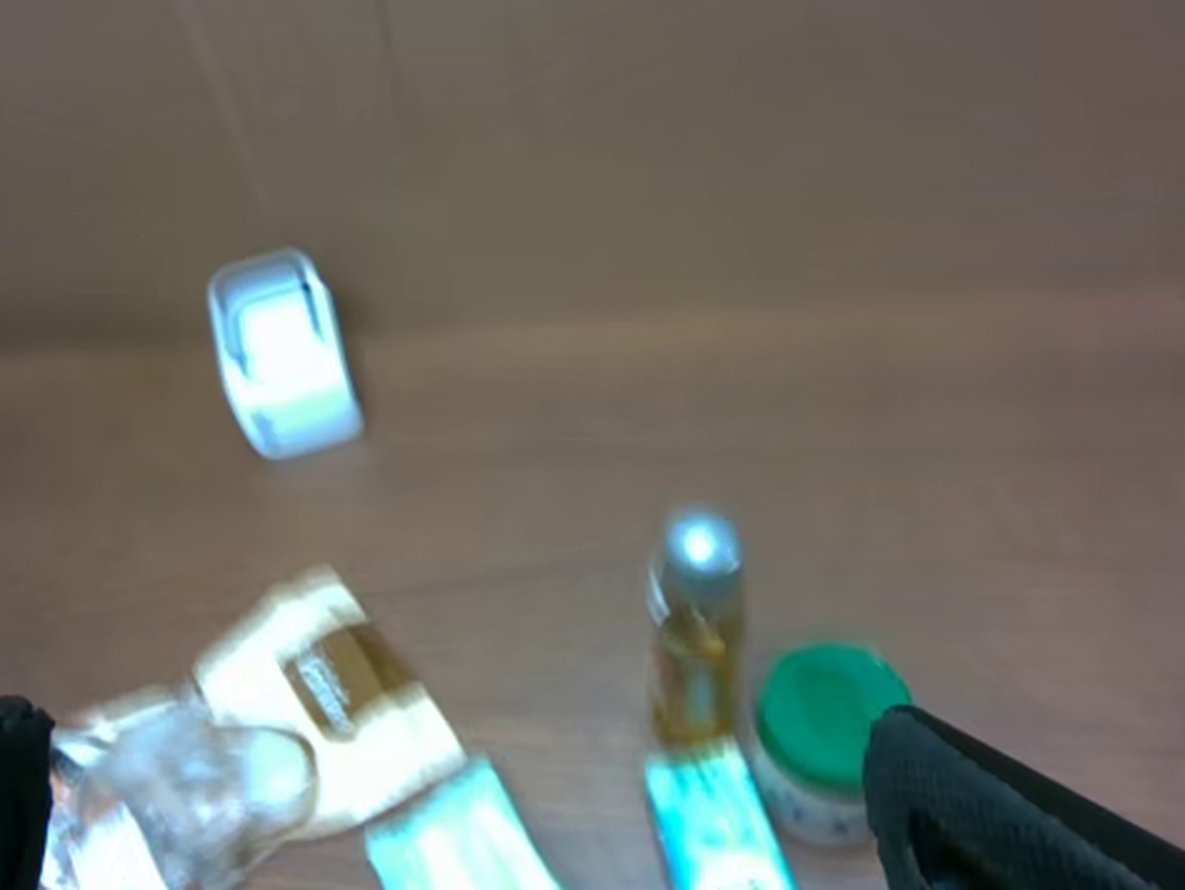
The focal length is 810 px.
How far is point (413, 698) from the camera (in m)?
0.472
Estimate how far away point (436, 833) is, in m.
0.410
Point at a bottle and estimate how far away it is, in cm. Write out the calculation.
Pixel: (698, 601)
Edge pixels: (656, 628), (743, 628)
Size in pixels = 743 - 656 = 87 px
Real size: about 3.9 cm
Distance = focal length * real size / size in pixels = 810 * 3.9 / 87 = 36.3 cm
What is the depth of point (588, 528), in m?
0.544
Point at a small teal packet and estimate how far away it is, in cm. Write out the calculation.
Pixel: (716, 833)
Edge pixels: (663, 844), (765, 816)
Size in pixels = sqrt((765 - 663)^2 + (844 - 816)^2) = 106 px
Real size: about 4.9 cm
Distance = focal length * real size / size in pixels = 810 * 4.9 / 106 = 37.4 cm
